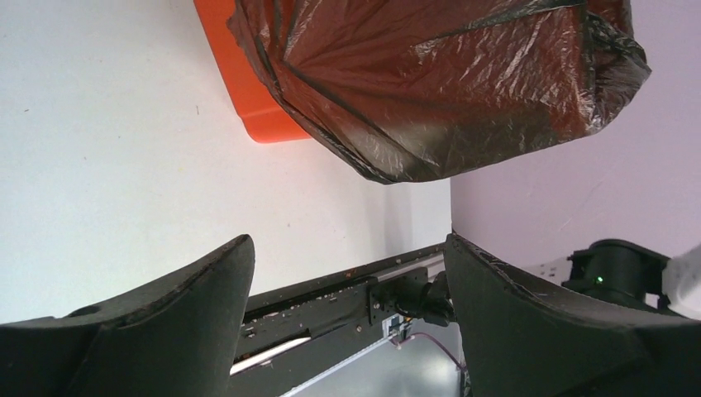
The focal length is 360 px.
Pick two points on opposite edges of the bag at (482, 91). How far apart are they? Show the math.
True span ≈ 25.7 cm
Edges: (269, 91), (636, 91)
Apparent span = 636 − 269 = 367 px
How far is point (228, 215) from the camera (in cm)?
45.0
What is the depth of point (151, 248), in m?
0.383
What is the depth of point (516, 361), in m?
0.084
